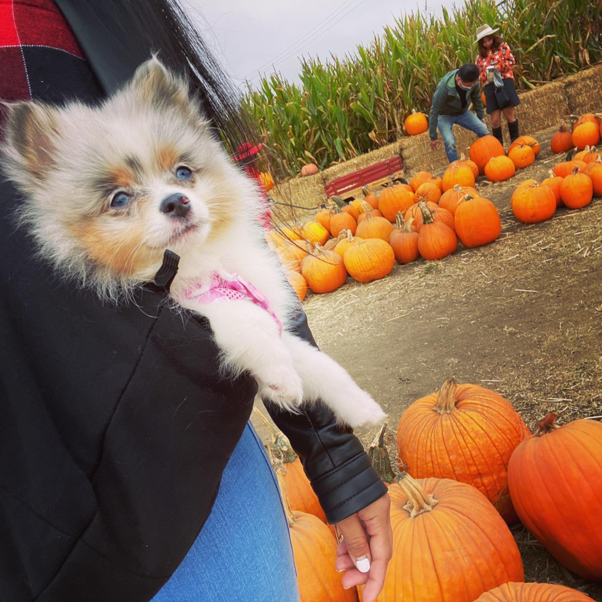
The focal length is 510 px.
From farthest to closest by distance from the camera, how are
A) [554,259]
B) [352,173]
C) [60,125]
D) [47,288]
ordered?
[352,173]
[554,259]
[60,125]
[47,288]

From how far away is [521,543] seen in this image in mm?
2010

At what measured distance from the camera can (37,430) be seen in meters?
0.64

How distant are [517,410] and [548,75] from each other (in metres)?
9.38

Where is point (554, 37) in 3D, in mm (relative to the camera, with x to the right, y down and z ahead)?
(4641, -4832, 9250)

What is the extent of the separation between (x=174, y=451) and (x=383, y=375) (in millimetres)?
2817

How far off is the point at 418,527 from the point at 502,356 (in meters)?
1.61

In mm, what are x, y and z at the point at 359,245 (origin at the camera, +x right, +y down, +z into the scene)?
(617, -591, 5371)

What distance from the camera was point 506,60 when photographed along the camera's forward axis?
26.9ft

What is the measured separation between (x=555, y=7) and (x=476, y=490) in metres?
10.1

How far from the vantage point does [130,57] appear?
3.10ft

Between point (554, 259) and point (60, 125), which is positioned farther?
point (554, 259)

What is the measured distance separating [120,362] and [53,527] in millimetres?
215

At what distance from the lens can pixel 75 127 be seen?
2.93 feet

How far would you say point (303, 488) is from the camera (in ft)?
7.34

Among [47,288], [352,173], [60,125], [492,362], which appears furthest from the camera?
[352,173]

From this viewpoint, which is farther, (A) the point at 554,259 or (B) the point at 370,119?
(B) the point at 370,119

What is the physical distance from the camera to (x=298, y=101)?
35.1 ft

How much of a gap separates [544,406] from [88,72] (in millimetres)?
2439

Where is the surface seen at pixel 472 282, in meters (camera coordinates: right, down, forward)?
(1.46, -0.16, 4.29)

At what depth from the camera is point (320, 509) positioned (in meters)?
2.24

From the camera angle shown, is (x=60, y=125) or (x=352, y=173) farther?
(x=352, y=173)

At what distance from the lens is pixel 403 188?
20.5ft
